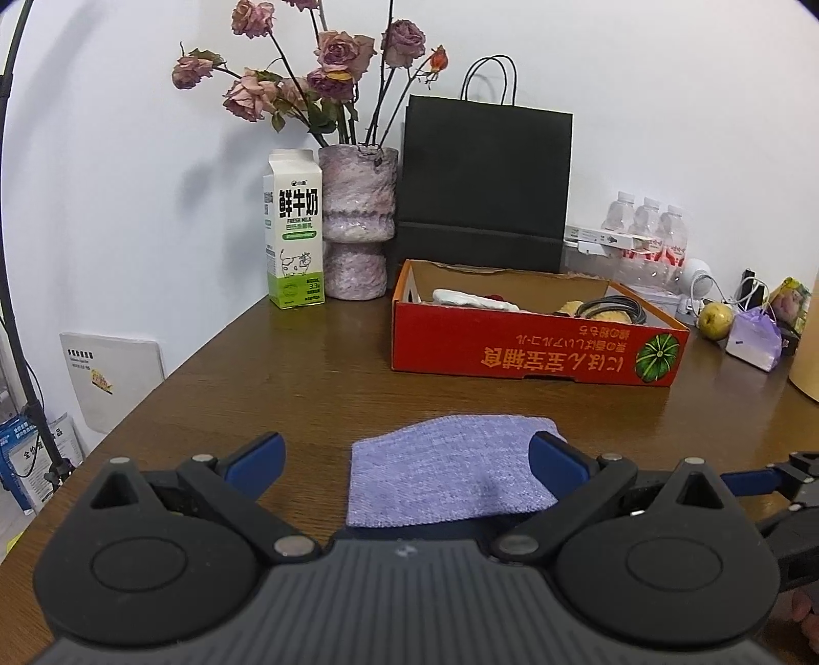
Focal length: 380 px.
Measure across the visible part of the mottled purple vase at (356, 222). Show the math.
Physical size ≈ 10.5 cm
Endpoints: (324, 221), (394, 224)
Apparent size = sqrt((394 - 324)^2 + (224 - 221)^2) = 70 px
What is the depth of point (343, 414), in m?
0.304
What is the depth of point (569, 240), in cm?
55.5
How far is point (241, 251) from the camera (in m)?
0.683
